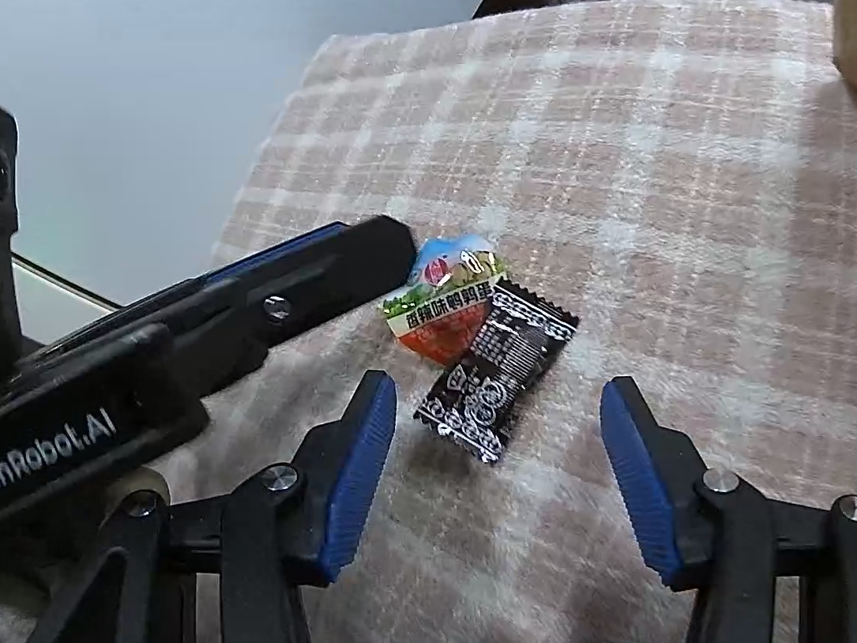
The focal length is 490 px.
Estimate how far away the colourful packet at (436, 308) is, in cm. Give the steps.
Actual span ≈ 4.4 cm
Endpoints: (409, 350), (483, 238)
Span in the image = √((483 − 409)² + (350 − 238)²) = 134 px
Distance from the camera = focal length × actual span ÷ span in the image = 490 × 4.4 ÷ 134 = 16.1 cm
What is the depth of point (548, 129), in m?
0.18
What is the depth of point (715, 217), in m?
0.13
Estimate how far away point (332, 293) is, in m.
0.11
